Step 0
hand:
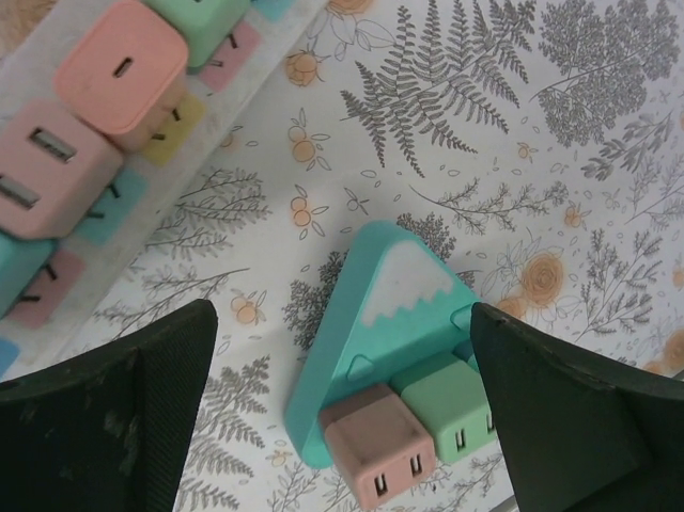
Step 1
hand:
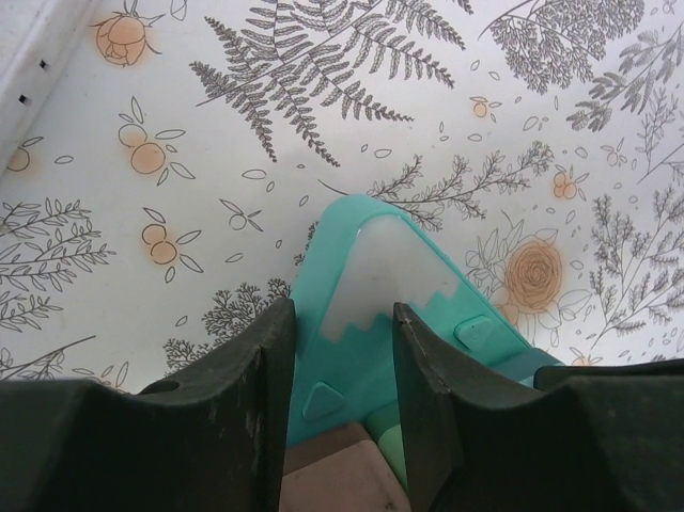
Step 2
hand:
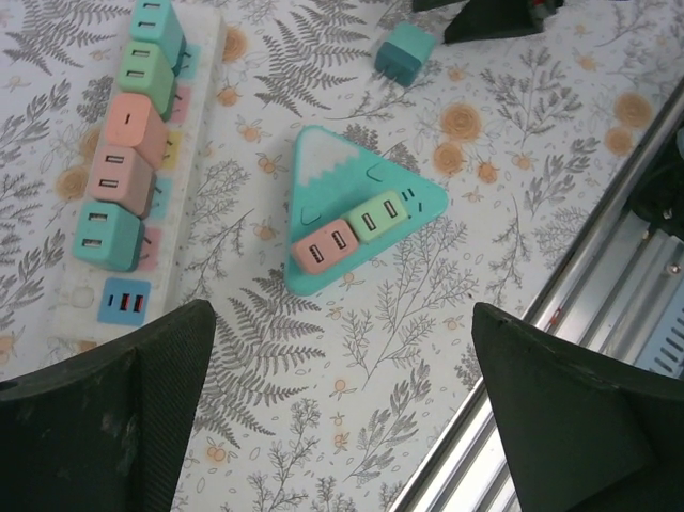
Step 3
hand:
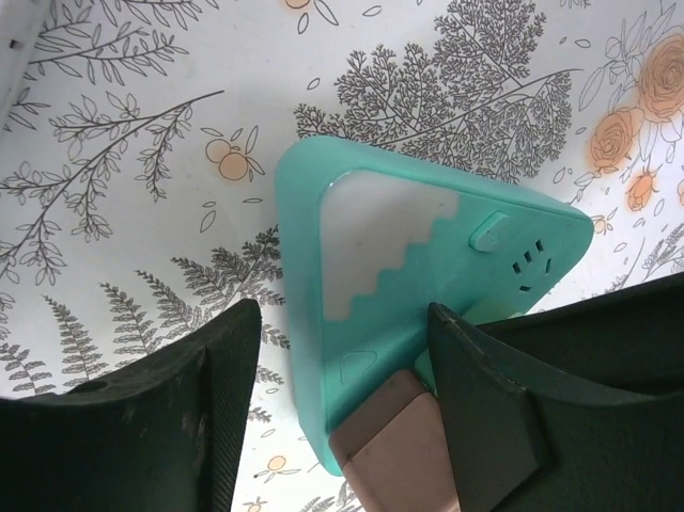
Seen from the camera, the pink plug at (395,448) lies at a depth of 0.131 meters.
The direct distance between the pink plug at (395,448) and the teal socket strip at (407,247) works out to 0.064 meters.
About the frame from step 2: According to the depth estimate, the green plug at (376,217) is 0.288 meters from the camera.
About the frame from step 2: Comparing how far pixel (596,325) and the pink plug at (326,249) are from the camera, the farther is pixel (596,325).
